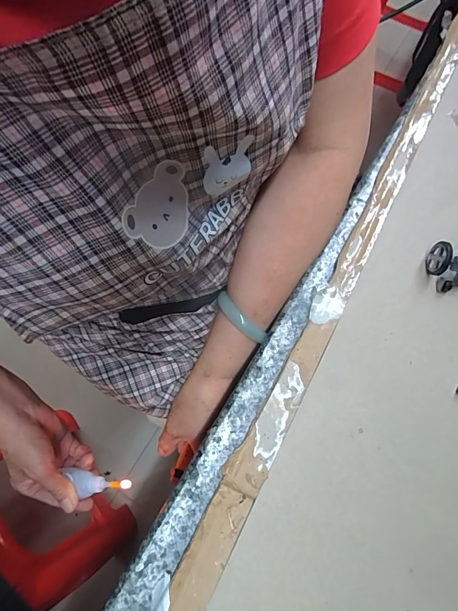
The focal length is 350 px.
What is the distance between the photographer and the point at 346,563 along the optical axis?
0.227 m

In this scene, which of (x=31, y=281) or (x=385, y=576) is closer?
(x=31, y=281)

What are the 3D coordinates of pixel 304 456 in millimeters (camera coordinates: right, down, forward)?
(56, 114, 250)

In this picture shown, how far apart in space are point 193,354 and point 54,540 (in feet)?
2.461

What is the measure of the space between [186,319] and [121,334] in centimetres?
6.2

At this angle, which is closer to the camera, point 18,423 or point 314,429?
point 314,429

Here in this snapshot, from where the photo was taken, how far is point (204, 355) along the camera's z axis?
12.82 inches

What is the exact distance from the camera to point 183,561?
22.1 centimetres

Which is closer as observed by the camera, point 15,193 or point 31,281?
point 15,193

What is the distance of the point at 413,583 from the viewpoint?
22.6 centimetres

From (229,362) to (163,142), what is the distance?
195mm

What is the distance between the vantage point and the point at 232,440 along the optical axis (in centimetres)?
25.7

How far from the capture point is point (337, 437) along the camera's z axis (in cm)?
25.5

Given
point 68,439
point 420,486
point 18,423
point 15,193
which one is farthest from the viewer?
point 68,439

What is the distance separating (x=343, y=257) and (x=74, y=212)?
0.736 ft

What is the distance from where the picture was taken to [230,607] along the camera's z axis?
21.3 centimetres

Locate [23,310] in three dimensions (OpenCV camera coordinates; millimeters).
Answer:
(-130, 4, 214)

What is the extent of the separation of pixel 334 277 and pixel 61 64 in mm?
240

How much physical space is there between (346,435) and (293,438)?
0.132 feet

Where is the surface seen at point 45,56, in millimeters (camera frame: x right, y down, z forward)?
(-66, -89, 130)

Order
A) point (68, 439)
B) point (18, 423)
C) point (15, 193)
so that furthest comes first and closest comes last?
point (68, 439), point (18, 423), point (15, 193)

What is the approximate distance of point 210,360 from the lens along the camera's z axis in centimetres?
32.1

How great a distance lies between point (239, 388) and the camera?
0.894 feet
